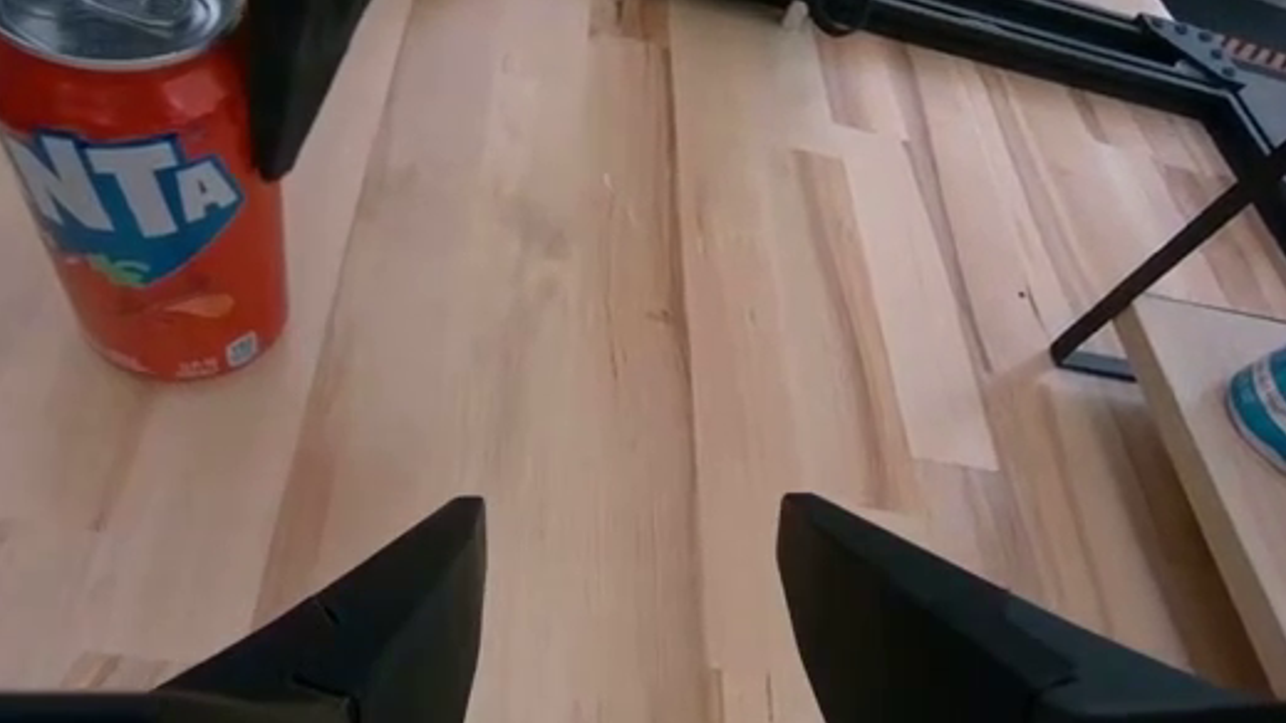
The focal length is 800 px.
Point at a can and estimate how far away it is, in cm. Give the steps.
Position in the image: (107, 11)
Endpoints: (18, 173), (246, 128)
Apparent size = sqrt((246 - 18)^2 + (173 - 128)^2) = 232 px
True size ≈ 5.4 cm
Distance from the camera = focal length * true size / apparent size = 800 * 5.4 / 232 = 18.6 cm
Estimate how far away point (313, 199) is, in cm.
31.9
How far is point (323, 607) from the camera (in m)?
0.072
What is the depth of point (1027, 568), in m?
0.307
